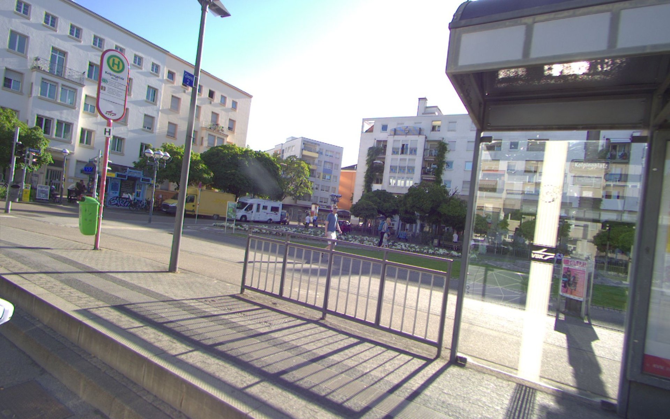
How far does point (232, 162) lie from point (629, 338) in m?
37.1

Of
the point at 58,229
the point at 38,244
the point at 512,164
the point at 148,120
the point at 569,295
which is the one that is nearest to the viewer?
the point at 38,244

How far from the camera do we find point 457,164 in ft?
167

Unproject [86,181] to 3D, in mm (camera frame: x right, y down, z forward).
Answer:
(-25609, -3688, 35238)

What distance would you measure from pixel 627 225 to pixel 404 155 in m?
28.9

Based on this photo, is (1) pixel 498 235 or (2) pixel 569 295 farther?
(1) pixel 498 235

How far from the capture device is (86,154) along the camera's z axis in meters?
35.1

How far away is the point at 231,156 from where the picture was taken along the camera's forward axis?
3847 centimetres

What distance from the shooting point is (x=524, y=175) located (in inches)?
1823

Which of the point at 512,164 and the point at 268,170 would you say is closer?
the point at 268,170

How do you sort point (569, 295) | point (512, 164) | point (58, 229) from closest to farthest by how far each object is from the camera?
1. point (569, 295)
2. point (58, 229)
3. point (512, 164)

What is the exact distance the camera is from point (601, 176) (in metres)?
7.80

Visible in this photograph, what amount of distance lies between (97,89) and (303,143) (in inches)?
2927

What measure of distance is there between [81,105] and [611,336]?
4330 centimetres

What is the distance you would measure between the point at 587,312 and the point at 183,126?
45893 millimetres

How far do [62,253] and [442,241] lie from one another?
29.9 meters

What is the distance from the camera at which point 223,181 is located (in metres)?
36.7

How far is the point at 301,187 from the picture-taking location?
72195 mm

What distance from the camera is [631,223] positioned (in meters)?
36.6

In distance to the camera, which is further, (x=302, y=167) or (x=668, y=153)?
(x=302, y=167)

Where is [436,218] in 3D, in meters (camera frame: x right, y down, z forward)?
(9.19, -0.07, 31.79)

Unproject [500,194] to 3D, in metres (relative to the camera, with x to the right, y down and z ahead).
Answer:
(22.73, -3.26, 47.60)

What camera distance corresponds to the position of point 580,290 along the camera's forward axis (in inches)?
307
